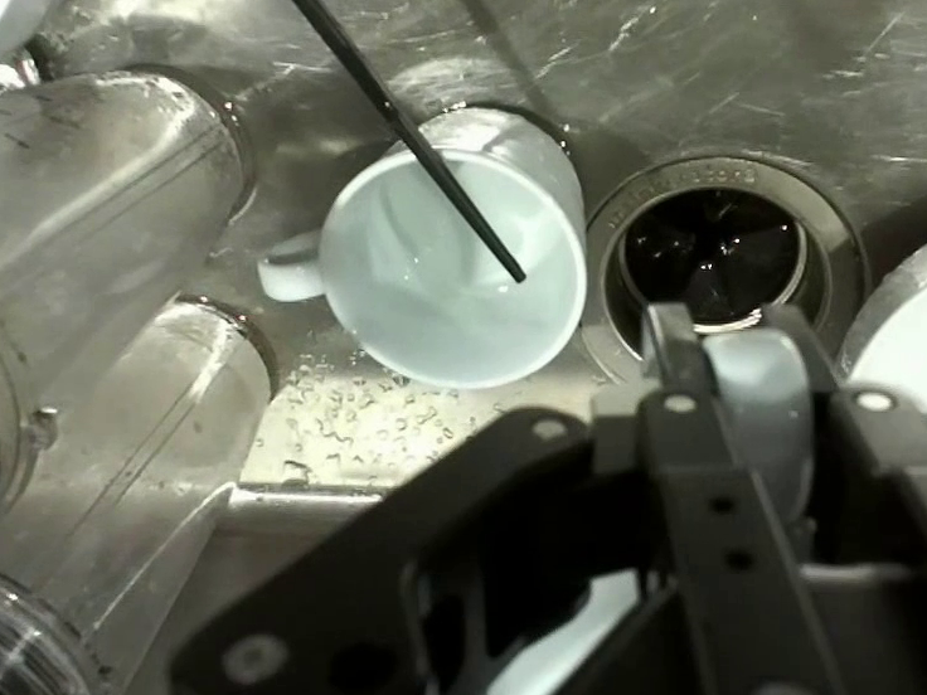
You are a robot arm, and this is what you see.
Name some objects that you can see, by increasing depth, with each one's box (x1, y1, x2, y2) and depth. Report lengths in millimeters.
white mug: [258, 108, 586, 389]; 312 mm
metal sink drain: [582, 156, 868, 379]; 379 mm

